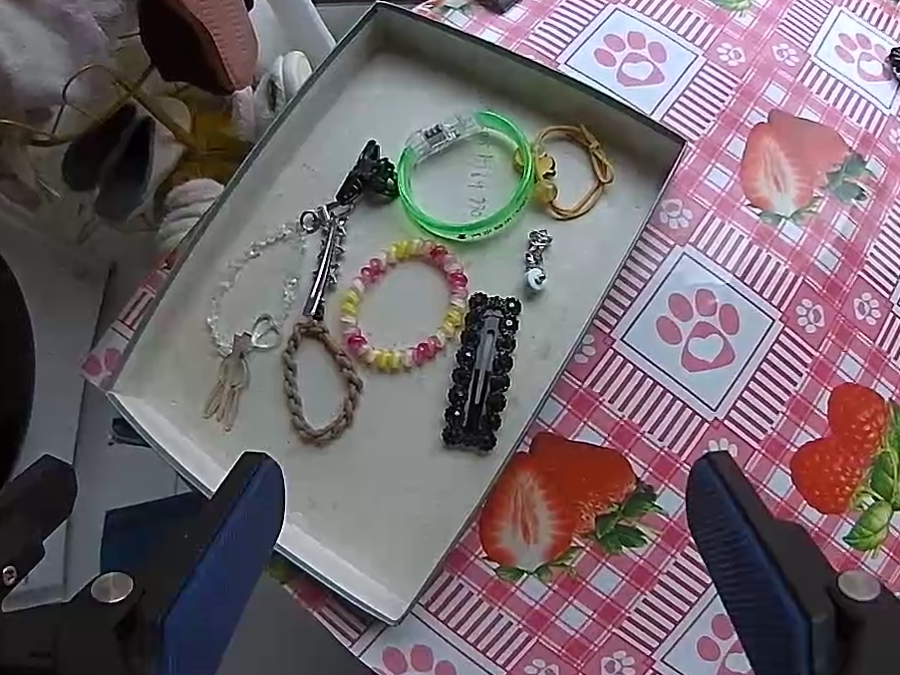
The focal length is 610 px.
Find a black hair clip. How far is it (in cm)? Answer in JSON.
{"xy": [482, 371], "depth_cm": 31.3}
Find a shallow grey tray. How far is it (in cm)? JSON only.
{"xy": [390, 536], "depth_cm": 30.3}
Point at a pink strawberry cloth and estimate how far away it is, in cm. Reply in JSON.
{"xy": [847, 318], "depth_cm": 31.1}
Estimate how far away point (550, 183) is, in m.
0.330
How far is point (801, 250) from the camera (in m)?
0.322
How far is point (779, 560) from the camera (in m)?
0.080
